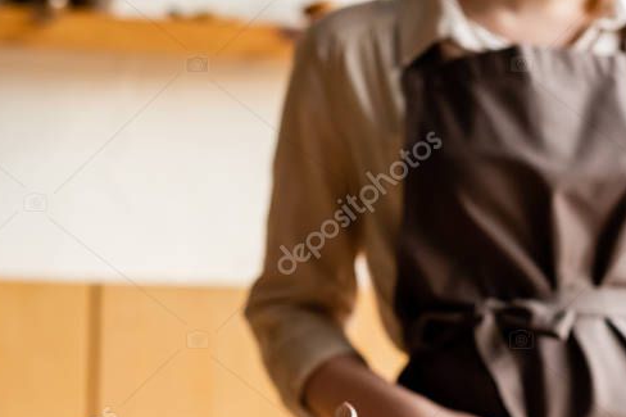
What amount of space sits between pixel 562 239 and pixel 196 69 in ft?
4.94

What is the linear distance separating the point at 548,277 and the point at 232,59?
1503 mm

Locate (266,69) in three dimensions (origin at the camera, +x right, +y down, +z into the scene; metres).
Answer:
(-0.09, -0.28, 2.68)

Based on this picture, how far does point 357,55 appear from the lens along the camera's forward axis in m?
1.31

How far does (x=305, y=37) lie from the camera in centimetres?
133

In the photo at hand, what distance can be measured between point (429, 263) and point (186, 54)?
1445mm

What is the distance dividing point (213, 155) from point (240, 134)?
71 mm

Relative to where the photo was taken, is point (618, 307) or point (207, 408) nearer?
point (618, 307)

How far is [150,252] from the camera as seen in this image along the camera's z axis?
8.50ft

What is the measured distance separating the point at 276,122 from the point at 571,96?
1.44m

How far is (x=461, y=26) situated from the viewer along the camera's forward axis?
130 centimetres

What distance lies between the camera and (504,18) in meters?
1.34

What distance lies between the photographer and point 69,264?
2568mm

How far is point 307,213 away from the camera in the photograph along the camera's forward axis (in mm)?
1299

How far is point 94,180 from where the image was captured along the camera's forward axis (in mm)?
2590

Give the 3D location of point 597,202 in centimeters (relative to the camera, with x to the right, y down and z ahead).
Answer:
(27, -1, 127)

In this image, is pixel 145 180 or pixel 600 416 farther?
pixel 145 180

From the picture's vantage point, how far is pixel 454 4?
1.33 m

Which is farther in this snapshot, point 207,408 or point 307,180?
point 207,408

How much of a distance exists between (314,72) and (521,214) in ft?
0.81

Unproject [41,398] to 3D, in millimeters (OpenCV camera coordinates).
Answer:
(-470, 329, 2268)
